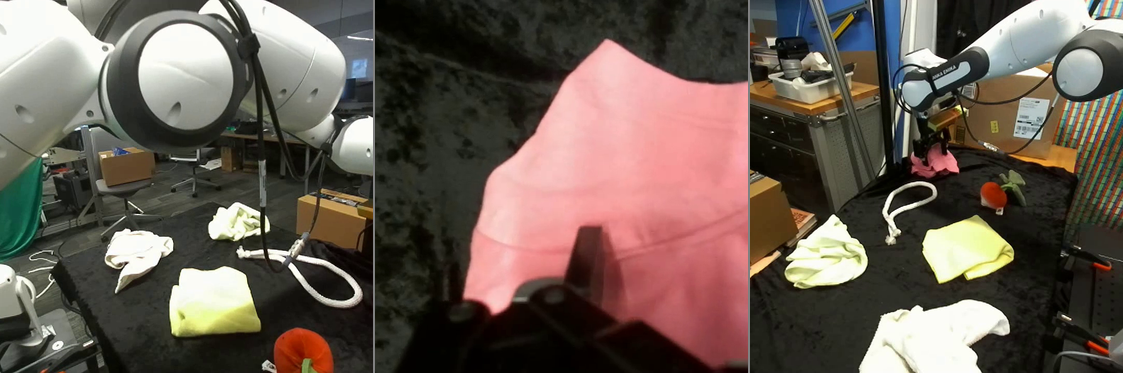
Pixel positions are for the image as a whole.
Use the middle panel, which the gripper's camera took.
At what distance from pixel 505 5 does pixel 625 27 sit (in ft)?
0.163

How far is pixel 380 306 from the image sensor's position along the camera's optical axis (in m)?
0.257

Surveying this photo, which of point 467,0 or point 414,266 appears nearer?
point 467,0

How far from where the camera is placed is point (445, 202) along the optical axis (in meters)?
0.238

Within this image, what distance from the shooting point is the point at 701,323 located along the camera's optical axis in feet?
0.498

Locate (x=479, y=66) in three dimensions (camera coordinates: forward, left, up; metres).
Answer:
(0.222, 0.033, 0.050)

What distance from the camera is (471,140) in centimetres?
22.9

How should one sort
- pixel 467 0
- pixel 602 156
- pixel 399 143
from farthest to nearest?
pixel 399 143 > pixel 467 0 > pixel 602 156

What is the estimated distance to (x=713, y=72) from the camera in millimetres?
194

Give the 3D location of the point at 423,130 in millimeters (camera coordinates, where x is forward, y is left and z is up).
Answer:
(234, 58, 24)

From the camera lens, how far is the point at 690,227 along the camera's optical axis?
162 mm

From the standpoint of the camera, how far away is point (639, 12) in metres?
0.199

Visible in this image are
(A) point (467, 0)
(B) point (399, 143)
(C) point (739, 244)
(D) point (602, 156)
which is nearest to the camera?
(C) point (739, 244)

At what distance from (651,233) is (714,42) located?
8.1cm

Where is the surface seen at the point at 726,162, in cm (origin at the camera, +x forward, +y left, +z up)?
(16.2, -5.3, 0.8)

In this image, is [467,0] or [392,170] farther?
[392,170]

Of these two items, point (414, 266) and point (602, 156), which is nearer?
point (602, 156)

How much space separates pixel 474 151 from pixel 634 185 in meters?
0.085

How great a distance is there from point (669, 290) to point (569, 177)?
2.04 inches

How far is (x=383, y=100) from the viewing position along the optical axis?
237mm

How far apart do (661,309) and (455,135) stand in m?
0.119

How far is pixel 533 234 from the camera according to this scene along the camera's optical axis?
7.10 inches

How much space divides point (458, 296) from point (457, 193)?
1.81 inches
